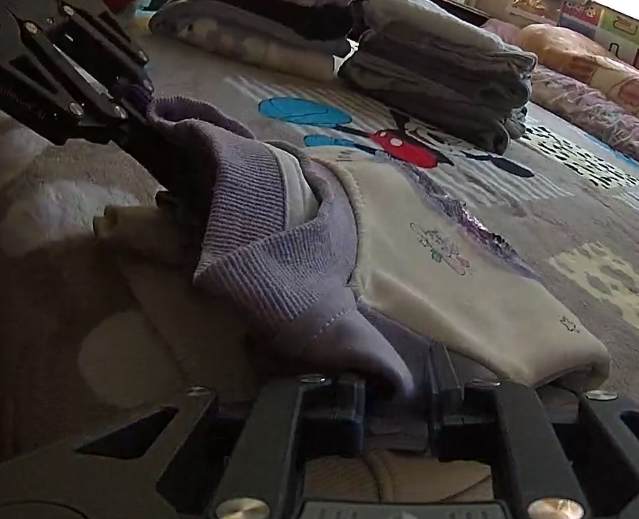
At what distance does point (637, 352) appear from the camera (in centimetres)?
31.3

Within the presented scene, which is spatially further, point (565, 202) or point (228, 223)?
point (565, 202)

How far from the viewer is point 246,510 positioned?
60 millimetres

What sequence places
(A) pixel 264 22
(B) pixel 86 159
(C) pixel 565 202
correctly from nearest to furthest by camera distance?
(B) pixel 86 159
(C) pixel 565 202
(A) pixel 264 22

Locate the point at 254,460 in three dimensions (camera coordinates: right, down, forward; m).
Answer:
(-0.010, 0.028, 0.071)

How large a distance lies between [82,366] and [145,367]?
27 millimetres

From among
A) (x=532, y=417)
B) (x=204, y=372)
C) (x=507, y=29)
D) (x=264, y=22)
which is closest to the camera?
(x=532, y=417)

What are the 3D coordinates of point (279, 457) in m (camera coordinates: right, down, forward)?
(-0.006, 0.028, 0.071)

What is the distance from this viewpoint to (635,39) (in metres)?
1.489

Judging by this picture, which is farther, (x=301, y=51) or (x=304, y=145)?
(x=301, y=51)

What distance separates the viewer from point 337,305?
5.66 inches

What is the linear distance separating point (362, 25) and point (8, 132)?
1.683ft

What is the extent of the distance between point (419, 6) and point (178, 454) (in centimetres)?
70.0

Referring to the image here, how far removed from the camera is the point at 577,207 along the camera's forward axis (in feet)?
1.823

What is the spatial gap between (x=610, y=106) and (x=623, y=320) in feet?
3.821

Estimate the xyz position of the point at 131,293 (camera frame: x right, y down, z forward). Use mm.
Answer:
(-88, 16, 239)

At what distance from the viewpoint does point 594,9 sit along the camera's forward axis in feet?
5.125

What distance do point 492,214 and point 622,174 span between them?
638 mm

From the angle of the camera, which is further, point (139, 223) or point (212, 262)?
point (139, 223)

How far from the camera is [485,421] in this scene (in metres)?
0.085

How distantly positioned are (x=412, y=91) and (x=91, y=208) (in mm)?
509

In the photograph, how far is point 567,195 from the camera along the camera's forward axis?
589 millimetres

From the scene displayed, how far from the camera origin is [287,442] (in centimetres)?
7.7
